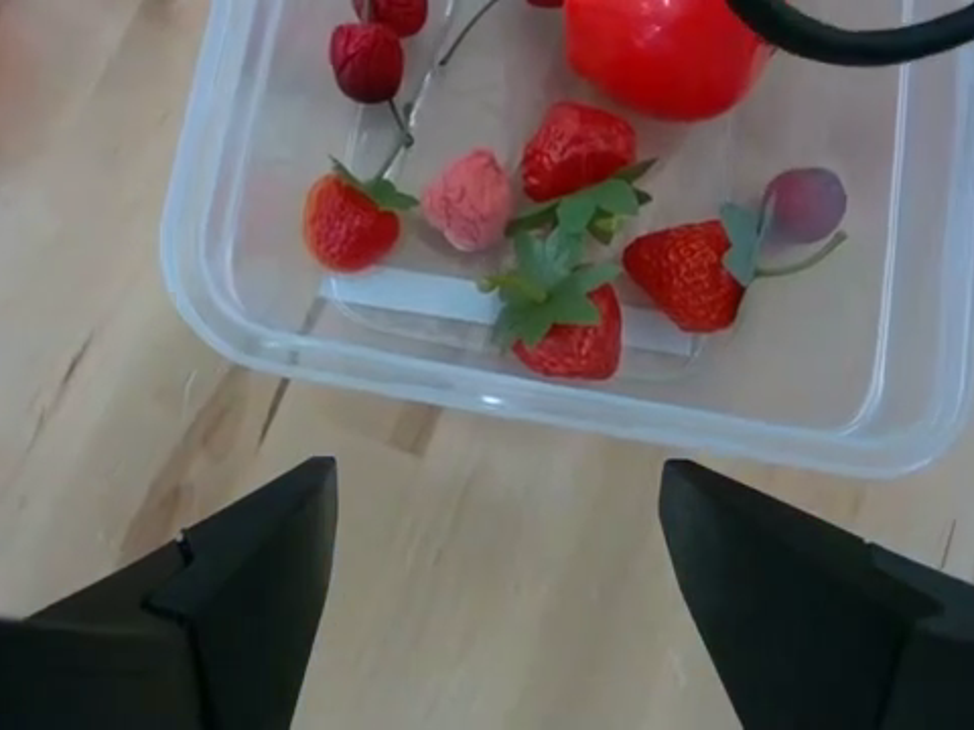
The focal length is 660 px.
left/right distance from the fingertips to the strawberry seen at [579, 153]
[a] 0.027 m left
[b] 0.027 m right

[b]

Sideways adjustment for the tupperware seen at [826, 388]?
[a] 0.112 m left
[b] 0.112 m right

[b]

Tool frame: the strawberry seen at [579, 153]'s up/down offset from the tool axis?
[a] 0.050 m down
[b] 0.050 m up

[b]

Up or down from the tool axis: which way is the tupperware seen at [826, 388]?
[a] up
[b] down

[b]

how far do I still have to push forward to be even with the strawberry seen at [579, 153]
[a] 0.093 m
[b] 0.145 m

[a]

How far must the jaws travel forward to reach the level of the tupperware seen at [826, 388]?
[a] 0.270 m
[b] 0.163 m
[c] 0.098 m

[c]

